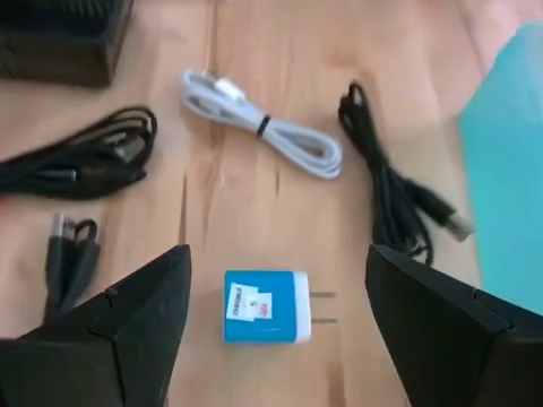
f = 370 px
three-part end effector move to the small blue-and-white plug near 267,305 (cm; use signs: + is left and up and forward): [0, -4, 4]
